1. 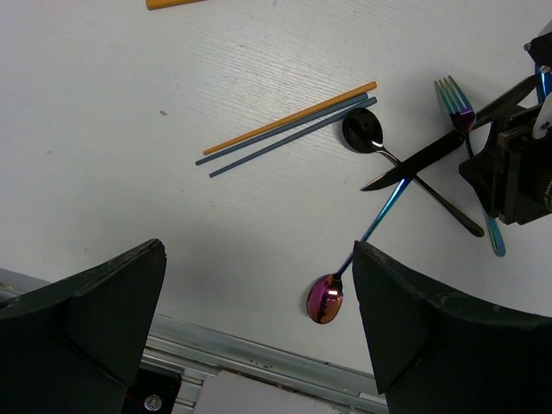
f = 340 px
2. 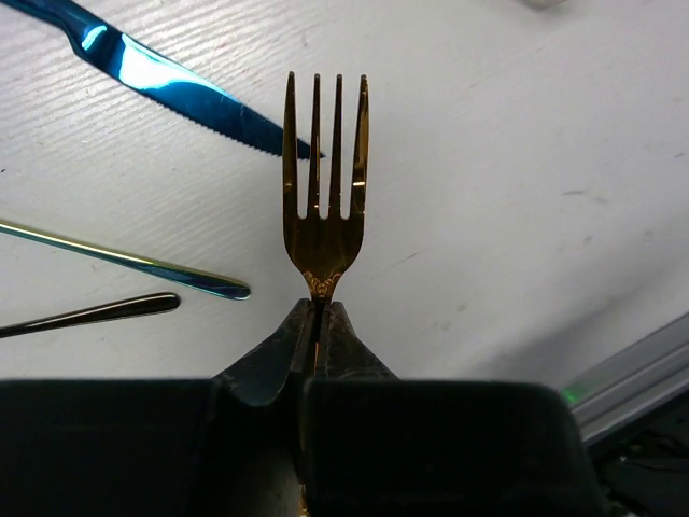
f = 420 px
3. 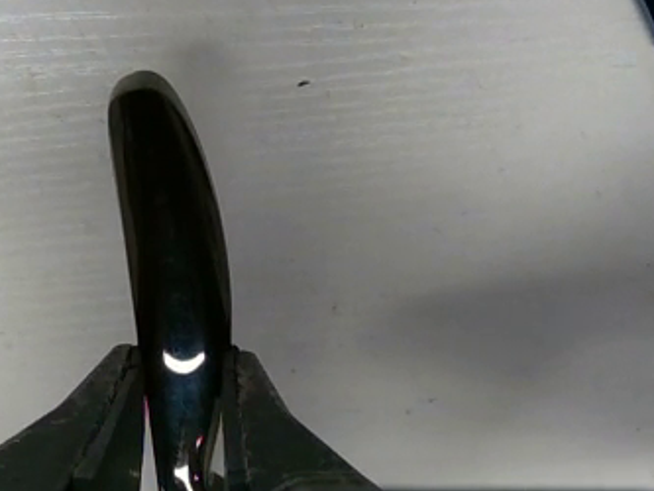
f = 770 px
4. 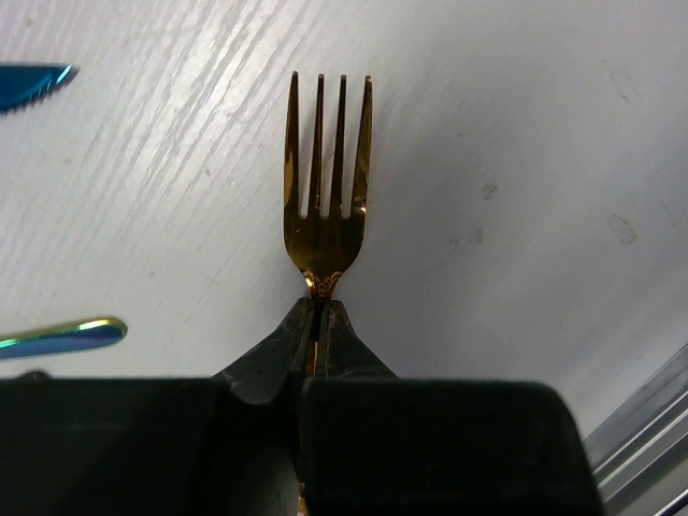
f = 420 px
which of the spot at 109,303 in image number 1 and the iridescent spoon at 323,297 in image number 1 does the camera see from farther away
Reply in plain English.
It would be the iridescent spoon at 323,297 in image number 1.

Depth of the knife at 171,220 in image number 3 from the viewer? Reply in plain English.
The knife at 171,220 in image number 3 sits about 12.2 cm away.

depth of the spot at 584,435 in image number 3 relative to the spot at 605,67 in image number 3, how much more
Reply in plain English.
5.4 cm more distance.

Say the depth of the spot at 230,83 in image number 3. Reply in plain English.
15.4 cm, roughly.

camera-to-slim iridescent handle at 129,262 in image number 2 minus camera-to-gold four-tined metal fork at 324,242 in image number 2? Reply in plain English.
7.5 cm.

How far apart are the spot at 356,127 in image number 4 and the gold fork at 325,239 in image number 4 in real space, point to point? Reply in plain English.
That's roughly 3.6 cm.

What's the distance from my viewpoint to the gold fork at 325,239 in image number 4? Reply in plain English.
Estimated at 13.6 cm.

